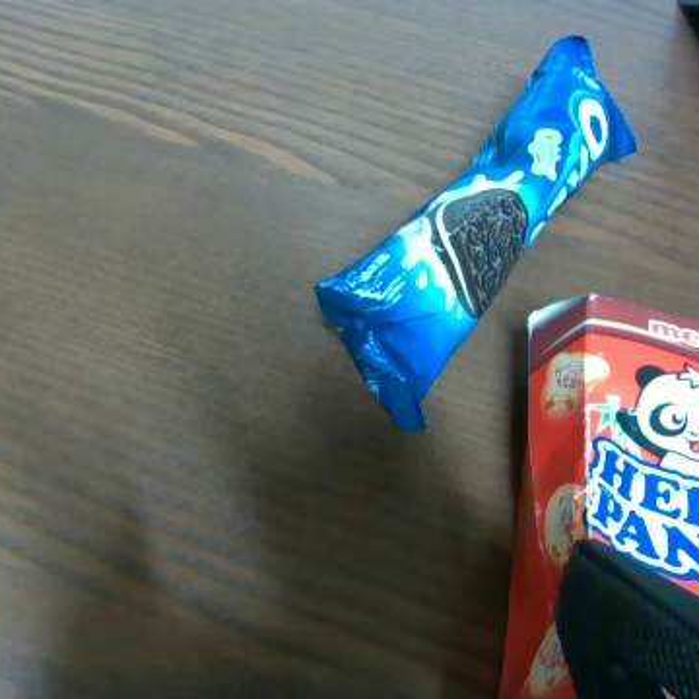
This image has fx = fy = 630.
The left/right gap between the gripper fingers and the red Hello Panda box seen at column 668, row 472 measures 10.2 cm right.
Looking down the gripper's axis, the fingertips are behind the red Hello Panda box seen at column 668, row 472 by 5.7 cm.
The separation between the fingertips and the Oreo packet seen at column 404, row 301 measures 10.9 cm.
